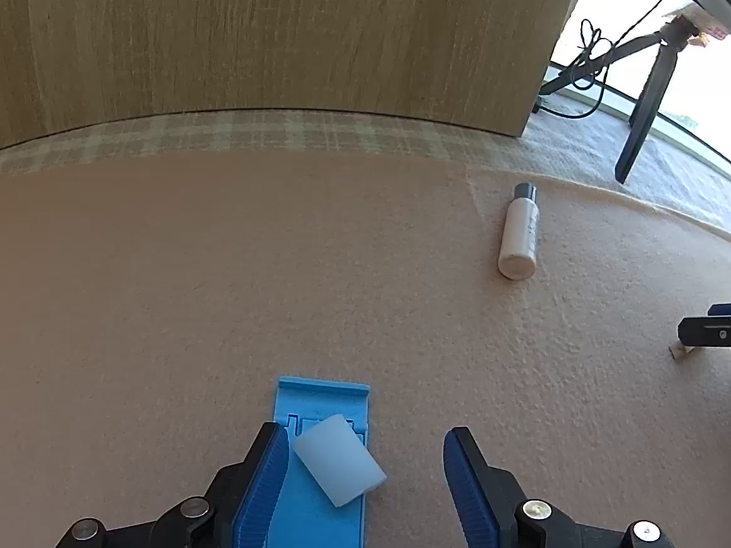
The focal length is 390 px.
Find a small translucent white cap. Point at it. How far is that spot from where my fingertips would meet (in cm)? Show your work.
Where the fingertips would meet: pixel (363, 428), depth ≈ 13.1 cm
Small translucent white cap: pixel (333, 453), depth ≈ 14.1 cm
Forward = object depth − fingertip depth = 14.1 − 13.1 = 1.0 cm
Right of the fingertips ≈ -1.1 cm
Down from the fingertips ≈ 1.3 cm
Total distance = √(forward² + right² + down²) = √(1.0² + (-1.1)² + 1.3²) = 2.0 cm
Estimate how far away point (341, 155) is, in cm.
23.8
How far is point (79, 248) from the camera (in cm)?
17.7
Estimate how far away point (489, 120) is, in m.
0.281
